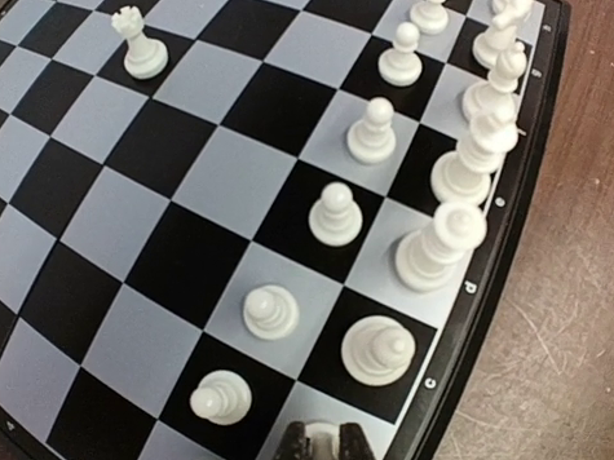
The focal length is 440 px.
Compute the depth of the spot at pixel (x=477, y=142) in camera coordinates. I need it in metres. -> It's roughly 0.102 metres from the lens.
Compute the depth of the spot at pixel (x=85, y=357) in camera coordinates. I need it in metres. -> It's roughly 0.125 metres from the lens.
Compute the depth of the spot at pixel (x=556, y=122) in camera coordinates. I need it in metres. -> It's roughly 0.163 metres from the lens.
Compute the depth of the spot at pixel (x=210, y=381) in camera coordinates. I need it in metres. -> It's roughly 0.117 metres from the lens.
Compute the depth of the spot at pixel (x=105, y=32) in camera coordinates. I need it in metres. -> It's roughly 0.168 metres from the lens.
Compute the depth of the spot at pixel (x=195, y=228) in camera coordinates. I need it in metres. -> It's roughly 0.137 metres from the lens.
